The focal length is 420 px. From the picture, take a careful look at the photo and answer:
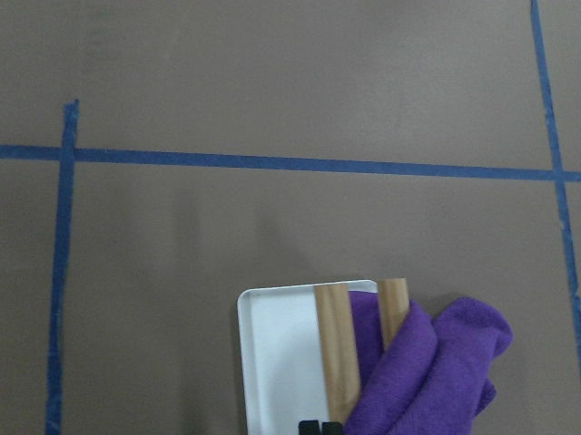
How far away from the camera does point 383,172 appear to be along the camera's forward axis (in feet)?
1.123

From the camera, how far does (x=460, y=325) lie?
304 millimetres

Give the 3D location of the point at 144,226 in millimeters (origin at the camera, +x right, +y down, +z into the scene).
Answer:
(-105, 4, 304)

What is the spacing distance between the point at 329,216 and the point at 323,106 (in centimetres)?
9.1

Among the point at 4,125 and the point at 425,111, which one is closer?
the point at 4,125

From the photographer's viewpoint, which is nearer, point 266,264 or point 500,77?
point 266,264

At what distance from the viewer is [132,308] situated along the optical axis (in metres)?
0.294

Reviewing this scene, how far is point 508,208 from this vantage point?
1.168 feet

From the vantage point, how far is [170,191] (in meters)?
0.312

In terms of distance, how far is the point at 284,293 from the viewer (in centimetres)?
31.1

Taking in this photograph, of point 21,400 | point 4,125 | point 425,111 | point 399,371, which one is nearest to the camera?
point 399,371

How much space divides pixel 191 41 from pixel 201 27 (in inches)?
0.59

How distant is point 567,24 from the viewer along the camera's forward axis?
0.400 metres

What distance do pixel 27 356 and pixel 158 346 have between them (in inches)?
3.29

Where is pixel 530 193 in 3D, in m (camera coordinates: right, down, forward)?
(0.206, -0.023, 0.362)

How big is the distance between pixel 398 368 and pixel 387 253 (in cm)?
11.8

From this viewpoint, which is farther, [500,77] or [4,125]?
[500,77]

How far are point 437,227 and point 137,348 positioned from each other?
0.800ft

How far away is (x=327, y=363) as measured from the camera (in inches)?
8.98

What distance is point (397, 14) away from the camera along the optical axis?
14.57 inches

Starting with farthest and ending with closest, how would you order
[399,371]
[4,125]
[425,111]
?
[425,111] > [4,125] > [399,371]

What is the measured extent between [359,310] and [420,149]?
15.9 cm

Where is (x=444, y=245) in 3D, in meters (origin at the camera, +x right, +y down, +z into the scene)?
(0.124, 0.020, 0.341)
